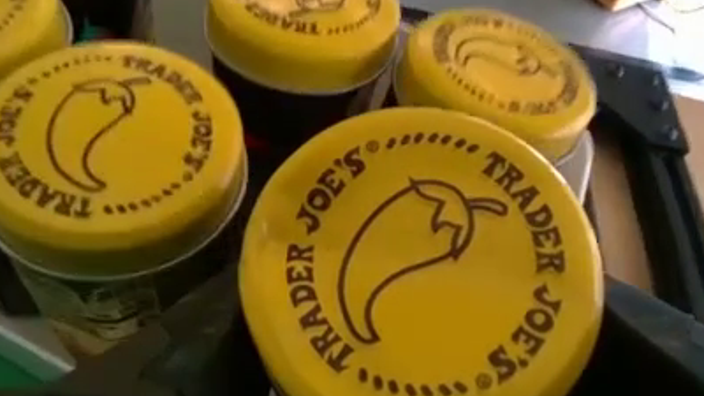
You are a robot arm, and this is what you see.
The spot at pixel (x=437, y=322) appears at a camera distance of 73 millimeters.
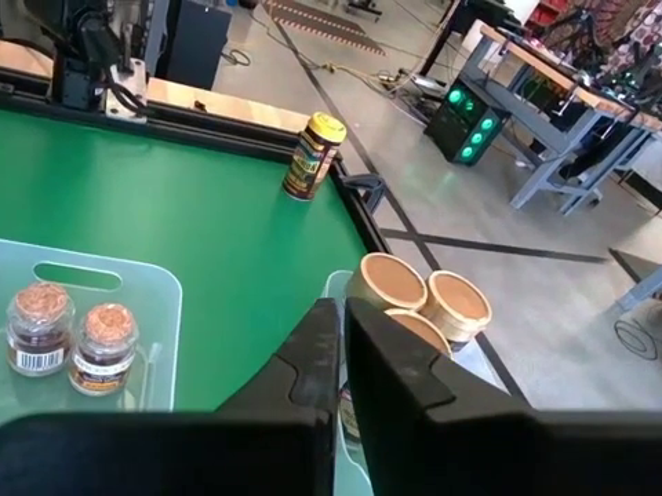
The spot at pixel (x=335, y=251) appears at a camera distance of 554 millimeters.
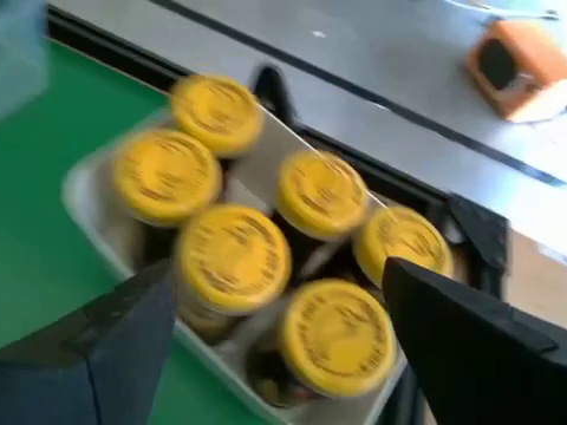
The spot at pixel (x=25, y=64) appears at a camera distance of 270 millimeters.
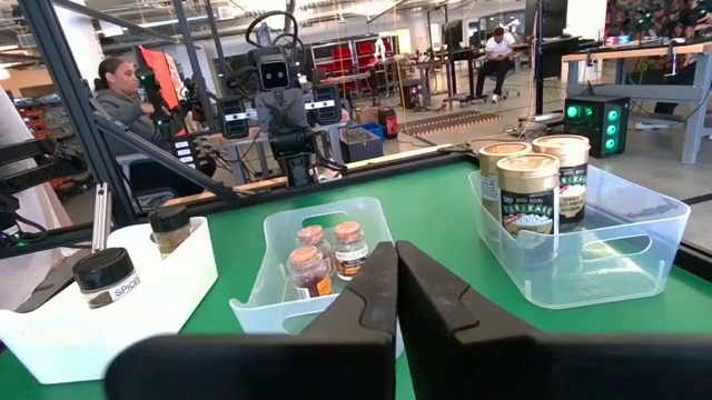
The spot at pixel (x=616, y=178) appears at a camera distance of 397 millimeters.
